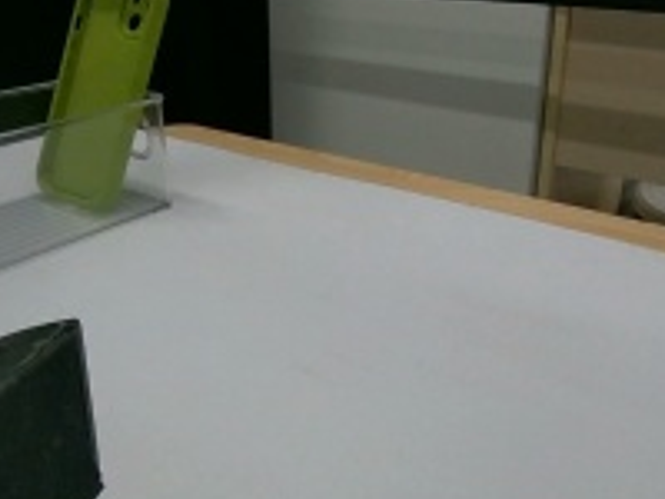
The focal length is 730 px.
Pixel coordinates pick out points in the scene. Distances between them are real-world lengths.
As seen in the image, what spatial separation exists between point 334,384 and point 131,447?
3.31 inches

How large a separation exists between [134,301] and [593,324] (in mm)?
228

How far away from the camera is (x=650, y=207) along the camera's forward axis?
1.832 m

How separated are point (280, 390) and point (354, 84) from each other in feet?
4.989

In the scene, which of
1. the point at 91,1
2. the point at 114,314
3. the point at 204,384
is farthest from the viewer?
the point at 91,1

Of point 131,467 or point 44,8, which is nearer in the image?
point 131,467

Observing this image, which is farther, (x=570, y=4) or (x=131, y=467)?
(x=570, y=4)

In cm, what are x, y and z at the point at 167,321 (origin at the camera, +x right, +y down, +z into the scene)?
(-7.9, 3.5, 35.2)

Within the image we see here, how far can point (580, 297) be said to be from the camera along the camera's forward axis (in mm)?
364

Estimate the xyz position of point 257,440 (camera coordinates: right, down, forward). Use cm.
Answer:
(-2.7, 7.1, 26.7)

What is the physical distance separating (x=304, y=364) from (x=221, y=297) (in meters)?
0.080

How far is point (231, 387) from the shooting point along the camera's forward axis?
0.299 metres

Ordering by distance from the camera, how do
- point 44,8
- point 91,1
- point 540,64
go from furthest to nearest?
point 540,64, point 44,8, point 91,1

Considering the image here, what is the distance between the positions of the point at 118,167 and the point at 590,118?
3.999 ft

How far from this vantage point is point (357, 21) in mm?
1687

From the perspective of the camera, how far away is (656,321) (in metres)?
0.338

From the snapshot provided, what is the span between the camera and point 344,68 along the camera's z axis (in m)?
1.752

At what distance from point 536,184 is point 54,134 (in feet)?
4.230

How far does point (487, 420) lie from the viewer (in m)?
0.273

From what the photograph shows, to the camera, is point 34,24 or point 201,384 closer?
point 201,384

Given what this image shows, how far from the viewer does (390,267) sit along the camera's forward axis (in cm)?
40.0

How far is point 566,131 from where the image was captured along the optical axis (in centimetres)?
150.2

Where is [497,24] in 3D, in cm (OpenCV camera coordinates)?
(33.6, -45.4, 148.2)
